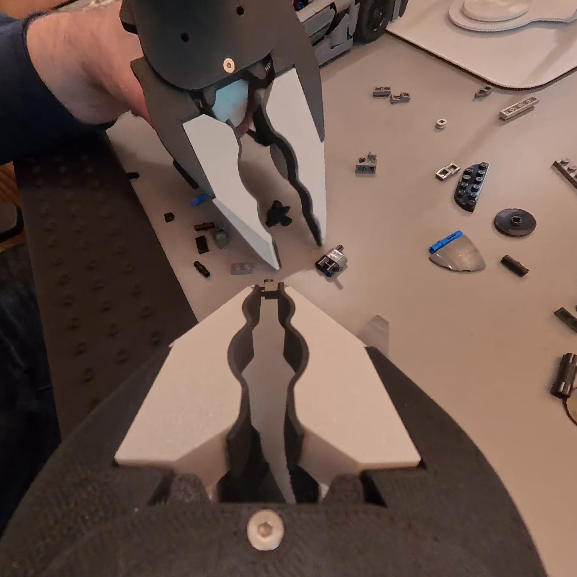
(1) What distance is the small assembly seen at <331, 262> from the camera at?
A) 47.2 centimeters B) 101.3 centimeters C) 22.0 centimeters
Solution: C) 22.0 centimeters
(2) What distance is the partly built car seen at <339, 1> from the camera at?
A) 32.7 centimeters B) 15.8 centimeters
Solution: A) 32.7 centimeters
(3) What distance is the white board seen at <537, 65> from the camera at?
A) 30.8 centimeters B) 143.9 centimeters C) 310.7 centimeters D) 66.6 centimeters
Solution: A) 30.8 centimeters
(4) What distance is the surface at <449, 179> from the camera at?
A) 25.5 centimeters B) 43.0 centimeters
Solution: A) 25.5 centimeters
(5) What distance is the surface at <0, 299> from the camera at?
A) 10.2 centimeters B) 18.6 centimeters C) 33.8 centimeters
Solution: C) 33.8 centimeters
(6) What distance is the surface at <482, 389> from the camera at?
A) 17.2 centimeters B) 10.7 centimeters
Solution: A) 17.2 centimeters
